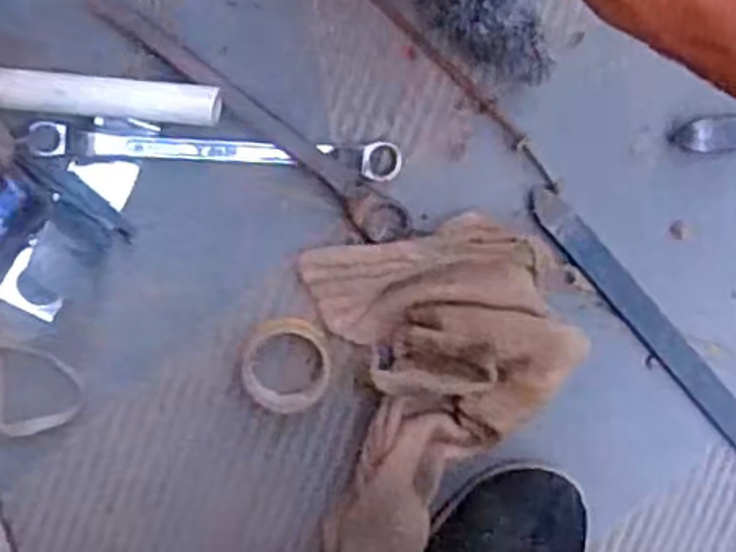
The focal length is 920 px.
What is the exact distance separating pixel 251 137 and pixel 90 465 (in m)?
0.206

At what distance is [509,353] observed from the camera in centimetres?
48.9

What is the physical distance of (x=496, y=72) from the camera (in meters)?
0.492

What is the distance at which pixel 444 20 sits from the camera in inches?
18.92

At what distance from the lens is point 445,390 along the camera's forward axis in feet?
1.613

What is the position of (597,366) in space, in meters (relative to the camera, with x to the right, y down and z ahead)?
(0.137, 0.054, 0.552)

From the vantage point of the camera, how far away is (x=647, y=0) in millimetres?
285

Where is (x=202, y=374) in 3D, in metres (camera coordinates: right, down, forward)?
(-0.095, 0.056, 0.523)

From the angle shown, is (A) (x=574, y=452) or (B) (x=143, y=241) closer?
(B) (x=143, y=241)

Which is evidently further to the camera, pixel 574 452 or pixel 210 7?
pixel 574 452

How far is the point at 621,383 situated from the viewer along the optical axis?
55.6cm

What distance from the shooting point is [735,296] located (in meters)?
0.557

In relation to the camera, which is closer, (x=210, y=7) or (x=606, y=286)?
(x=210, y=7)

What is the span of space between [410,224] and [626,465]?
20.1cm

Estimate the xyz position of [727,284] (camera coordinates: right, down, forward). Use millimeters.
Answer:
(216, 5, 555)

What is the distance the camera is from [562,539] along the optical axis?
52.7 centimetres

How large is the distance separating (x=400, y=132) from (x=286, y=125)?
6.7 centimetres

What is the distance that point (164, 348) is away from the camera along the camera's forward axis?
51.8 centimetres

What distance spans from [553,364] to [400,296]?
0.302 ft

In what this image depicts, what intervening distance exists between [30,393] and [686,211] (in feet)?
1.276

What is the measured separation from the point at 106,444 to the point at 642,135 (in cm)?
35.4
